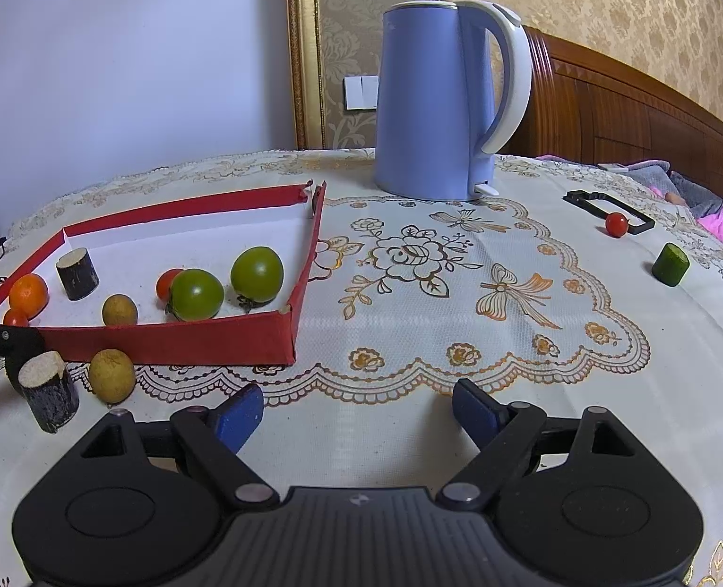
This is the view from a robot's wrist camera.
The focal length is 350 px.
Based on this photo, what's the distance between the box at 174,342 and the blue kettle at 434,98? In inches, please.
12.5 in
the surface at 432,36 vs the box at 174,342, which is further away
the surface at 432,36
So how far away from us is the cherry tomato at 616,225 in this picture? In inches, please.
11.7 in
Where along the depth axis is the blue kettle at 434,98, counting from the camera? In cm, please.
31.5 cm
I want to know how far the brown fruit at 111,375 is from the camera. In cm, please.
14.5 cm
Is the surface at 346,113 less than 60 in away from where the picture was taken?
yes
